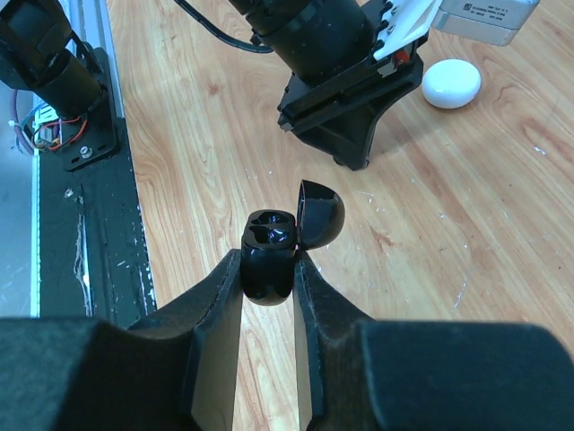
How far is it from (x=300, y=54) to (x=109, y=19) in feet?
1.546

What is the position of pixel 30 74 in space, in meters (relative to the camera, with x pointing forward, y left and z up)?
(0.351, 0.258, 0.141)

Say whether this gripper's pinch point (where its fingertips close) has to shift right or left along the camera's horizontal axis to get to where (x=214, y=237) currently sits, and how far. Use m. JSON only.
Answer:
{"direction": "left", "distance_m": 0.058}

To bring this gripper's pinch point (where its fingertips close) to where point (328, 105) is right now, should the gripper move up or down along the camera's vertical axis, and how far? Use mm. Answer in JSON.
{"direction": "up", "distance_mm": 92}

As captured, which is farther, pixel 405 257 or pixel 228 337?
pixel 405 257

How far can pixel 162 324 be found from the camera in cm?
7.1

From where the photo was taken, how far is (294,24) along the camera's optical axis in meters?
0.197

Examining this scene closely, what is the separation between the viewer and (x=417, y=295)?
26.0 cm

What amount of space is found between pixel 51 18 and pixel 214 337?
15.90 inches

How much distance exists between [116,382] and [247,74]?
406 millimetres

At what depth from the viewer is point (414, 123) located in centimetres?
32.3

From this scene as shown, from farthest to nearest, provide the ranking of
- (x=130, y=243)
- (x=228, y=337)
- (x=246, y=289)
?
(x=130, y=243) → (x=246, y=289) → (x=228, y=337)

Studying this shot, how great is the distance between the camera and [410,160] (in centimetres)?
30.8

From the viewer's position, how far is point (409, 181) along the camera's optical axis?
0.300m

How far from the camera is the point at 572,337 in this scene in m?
0.227

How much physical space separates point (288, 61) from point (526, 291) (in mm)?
229

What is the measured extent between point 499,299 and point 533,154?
126mm

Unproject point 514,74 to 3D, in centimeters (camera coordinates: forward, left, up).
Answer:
(31.9, -21.2, 12.8)

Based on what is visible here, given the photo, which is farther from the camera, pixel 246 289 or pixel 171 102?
pixel 171 102

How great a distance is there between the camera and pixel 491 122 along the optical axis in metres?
0.304

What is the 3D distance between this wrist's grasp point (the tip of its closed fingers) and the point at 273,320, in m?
0.146

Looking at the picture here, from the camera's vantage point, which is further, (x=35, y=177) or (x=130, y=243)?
(x=35, y=177)

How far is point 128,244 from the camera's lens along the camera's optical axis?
0.344 m

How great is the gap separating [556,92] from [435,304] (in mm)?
219

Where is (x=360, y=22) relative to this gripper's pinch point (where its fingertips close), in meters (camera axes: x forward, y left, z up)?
(0.058, -0.052, 0.133)

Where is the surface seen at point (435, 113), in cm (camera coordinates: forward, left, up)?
(32.2, -14.0, 9.2)

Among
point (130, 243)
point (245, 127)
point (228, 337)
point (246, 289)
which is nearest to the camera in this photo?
point (228, 337)
